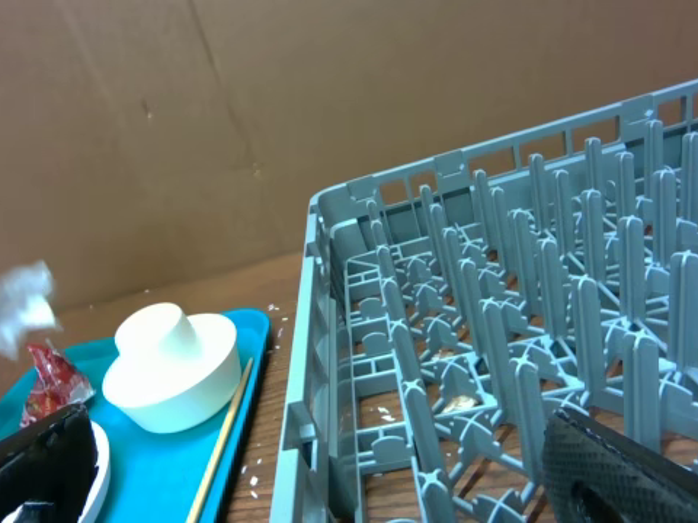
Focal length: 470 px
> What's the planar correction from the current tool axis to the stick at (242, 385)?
0.066 metres to the left, 0.193 metres down
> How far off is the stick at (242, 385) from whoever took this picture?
0.402 metres
